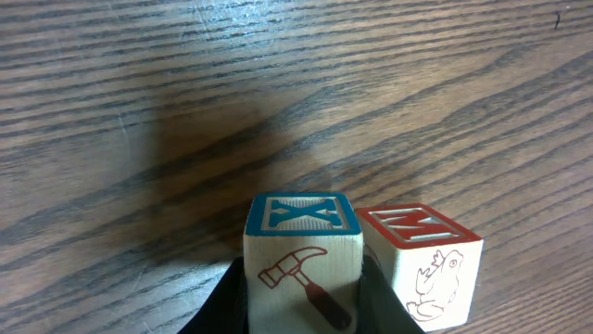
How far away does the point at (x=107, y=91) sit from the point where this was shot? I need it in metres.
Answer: 0.082
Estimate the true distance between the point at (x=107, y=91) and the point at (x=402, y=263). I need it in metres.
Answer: 0.094
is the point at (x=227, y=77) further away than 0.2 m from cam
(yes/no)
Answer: No.
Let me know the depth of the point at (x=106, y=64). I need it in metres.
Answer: 0.080
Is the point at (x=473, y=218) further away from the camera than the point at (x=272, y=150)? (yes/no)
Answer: Yes.
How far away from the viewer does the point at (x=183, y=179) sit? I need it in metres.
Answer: 0.093
